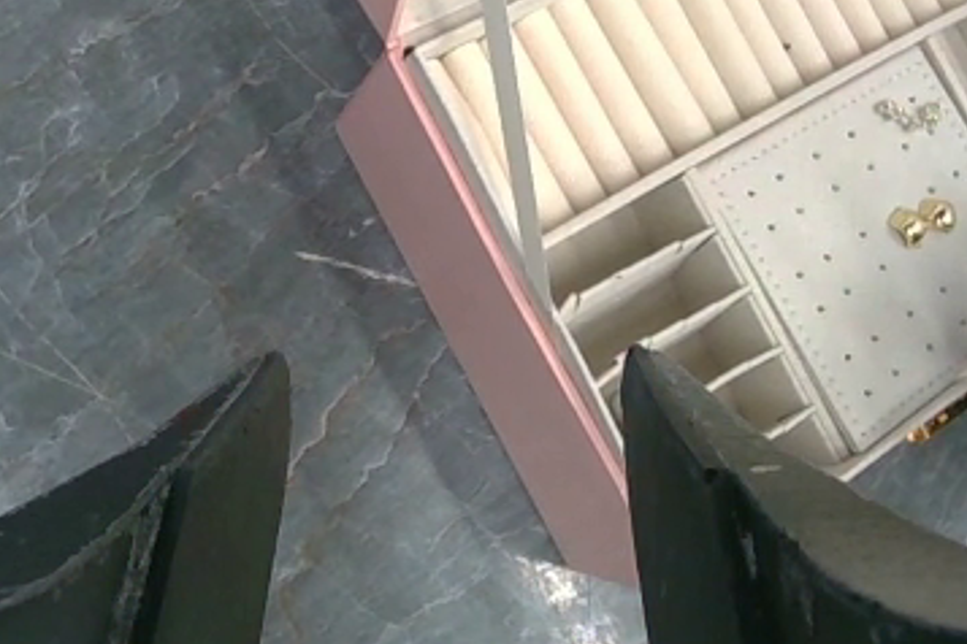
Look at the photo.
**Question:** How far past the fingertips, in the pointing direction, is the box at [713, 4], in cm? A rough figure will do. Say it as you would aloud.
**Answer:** Nineteen centimetres.

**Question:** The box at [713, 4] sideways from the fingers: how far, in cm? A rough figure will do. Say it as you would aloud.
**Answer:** Eight centimetres to the right.

